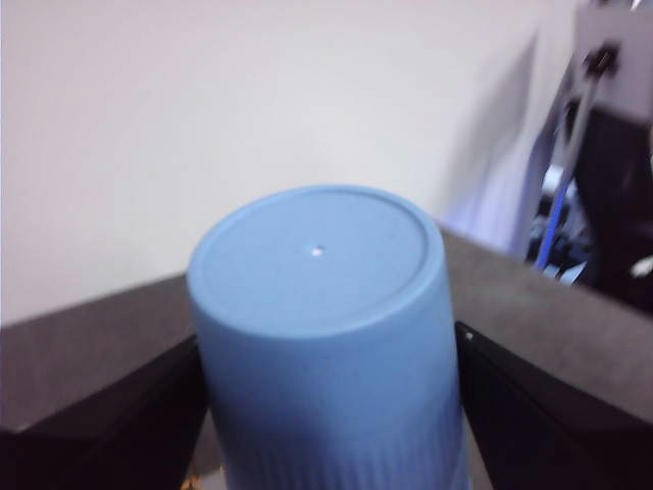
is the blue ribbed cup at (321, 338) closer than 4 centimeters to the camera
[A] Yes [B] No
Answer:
[B] No
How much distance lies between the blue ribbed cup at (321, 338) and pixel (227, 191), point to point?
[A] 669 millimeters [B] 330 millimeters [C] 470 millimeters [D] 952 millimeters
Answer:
[A] 669 millimeters
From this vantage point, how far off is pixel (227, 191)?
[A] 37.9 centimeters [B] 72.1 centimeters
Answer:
[B] 72.1 centimeters
